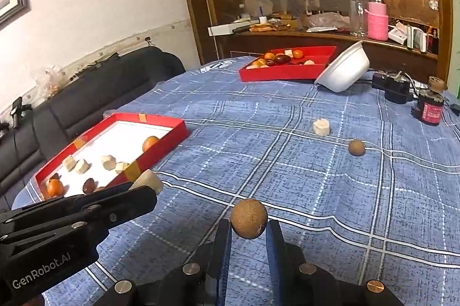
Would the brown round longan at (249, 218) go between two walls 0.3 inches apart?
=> no
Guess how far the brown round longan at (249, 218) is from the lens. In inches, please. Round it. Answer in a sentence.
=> The camera is separated from the brown round longan at (249, 218) by 5 inches.
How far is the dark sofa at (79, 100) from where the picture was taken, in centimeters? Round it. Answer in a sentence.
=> The distance between the lens and the dark sofa at (79, 100) is 97 centimeters.
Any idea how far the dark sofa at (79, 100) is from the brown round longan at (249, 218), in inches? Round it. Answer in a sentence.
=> distance from the dark sofa at (79, 100) to the brown round longan at (249, 218) is roughly 54 inches
